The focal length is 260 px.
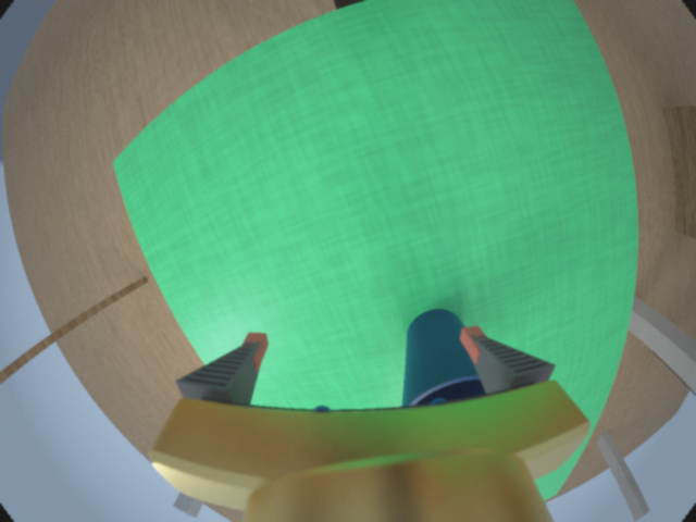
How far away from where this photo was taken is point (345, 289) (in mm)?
237

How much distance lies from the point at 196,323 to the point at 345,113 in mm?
277

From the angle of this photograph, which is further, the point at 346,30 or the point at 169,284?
the point at 169,284

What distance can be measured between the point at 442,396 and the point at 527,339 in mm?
125

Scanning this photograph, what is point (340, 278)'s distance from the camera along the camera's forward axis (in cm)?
23.4

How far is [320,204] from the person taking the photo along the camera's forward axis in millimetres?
215

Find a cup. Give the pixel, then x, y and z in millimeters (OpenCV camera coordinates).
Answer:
[437, 360], at (59, 65, 158)

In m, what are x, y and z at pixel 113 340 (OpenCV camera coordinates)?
(-1.944, 0.663, 1.500)

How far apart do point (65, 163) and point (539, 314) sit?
8.522 feet

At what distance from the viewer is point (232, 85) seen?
0.613 feet

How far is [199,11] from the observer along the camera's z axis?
0.73 metres

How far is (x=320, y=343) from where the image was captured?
260mm

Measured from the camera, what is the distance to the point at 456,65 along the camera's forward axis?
0.538 feet

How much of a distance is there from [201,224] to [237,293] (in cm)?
7.9

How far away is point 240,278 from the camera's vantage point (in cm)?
24.6

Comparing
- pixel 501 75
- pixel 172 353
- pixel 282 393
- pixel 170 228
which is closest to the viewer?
pixel 501 75

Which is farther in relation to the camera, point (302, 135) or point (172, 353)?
point (172, 353)

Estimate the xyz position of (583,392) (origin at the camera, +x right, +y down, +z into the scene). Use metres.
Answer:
(0.365, 0.203, 0.255)
